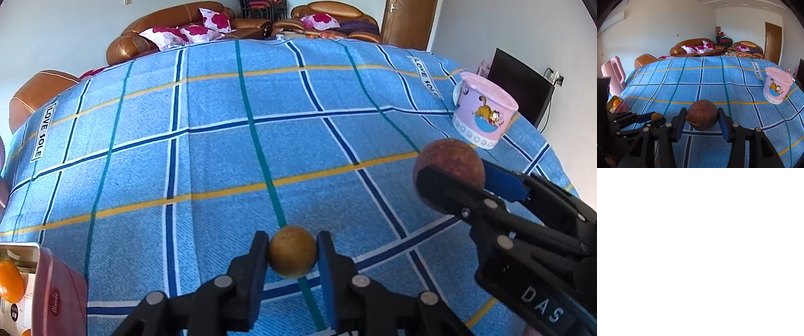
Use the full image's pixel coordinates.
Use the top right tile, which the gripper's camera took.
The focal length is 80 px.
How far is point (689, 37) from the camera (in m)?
2.549
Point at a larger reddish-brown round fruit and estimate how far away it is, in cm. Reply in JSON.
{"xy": [702, 115], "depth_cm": 9.4}
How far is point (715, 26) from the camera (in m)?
3.247
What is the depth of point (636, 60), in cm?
92.2
